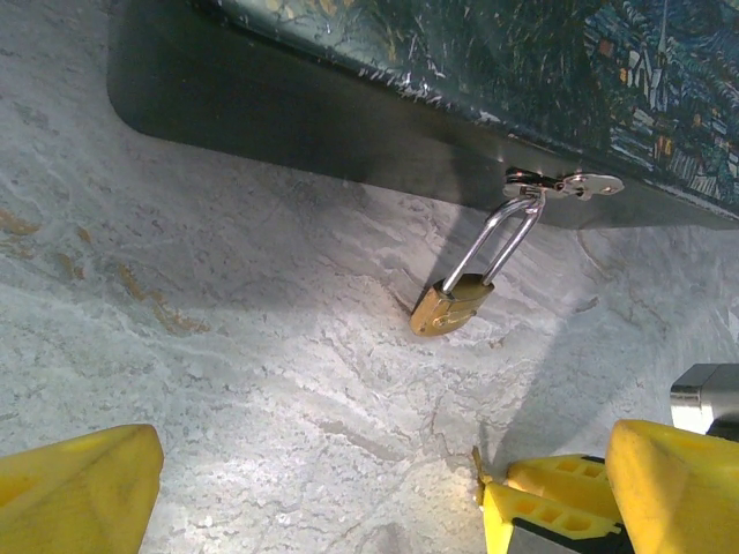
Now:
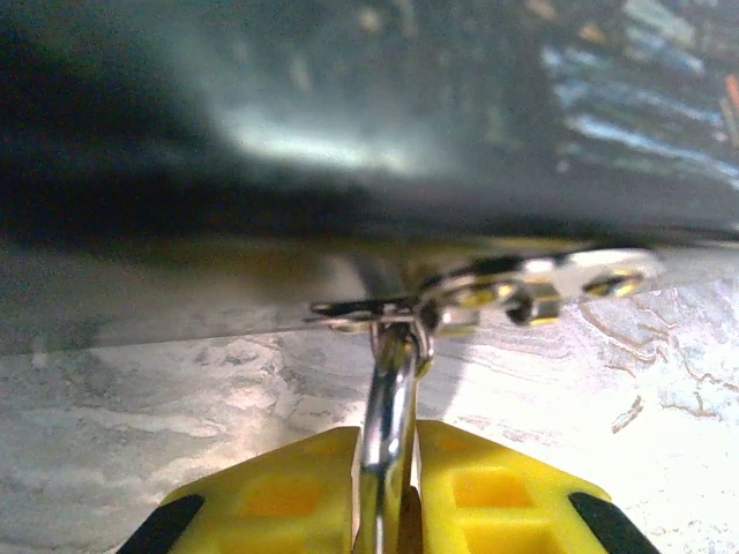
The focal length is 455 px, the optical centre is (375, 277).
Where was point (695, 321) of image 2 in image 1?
[644, 266]
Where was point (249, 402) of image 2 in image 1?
[416, 230]
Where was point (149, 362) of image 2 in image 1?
[382, 198]
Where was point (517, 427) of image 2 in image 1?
[528, 288]
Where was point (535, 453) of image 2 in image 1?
[533, 305]
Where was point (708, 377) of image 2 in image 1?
[640, 302]
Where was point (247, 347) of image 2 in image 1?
[419, 204]
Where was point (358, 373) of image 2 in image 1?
[462, 233]
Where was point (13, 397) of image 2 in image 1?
[335, 198]
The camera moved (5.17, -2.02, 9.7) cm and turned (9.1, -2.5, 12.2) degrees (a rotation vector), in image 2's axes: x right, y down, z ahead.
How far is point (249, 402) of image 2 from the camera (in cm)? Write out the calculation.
Same point in image 1: (416, 230)
Lens distortion: small
Corrected for the turn = (416, 230) rotated by (-9.1, 2.5, -12.2) degrees = (433, 292)
Parallax in x = 433 - 249 = 184 px
Pixels from centre = 433 - 375 = 58 px
Depth = (focal length * move right - pixels from centre * move ahead) / parallax = (455 * 5.17 - 58 * 9.7) / 184 = (2352.35 - 562.6) / 184 = 1789.75 / 184 = 9.7 cm
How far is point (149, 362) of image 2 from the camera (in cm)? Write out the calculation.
Same point in image 1: (382, 198)
Lens distortion: small
Corrected for the turn = (382, 198) rotated by (-9.1, 2.5, -12.2) degrees = (393, 269)
Parallax in x = 393 - 149 = 244 px
Pixels from centre = 393 - 375 = 18 px
Depth = (focal length * move right - pixels from centre * move ahead) / parallax = (455 * 5.17 - 18 * 9.7) / 244 = (2352.35 - 174.6) / 244 = 2177.75 / 244 = 8.9 cm
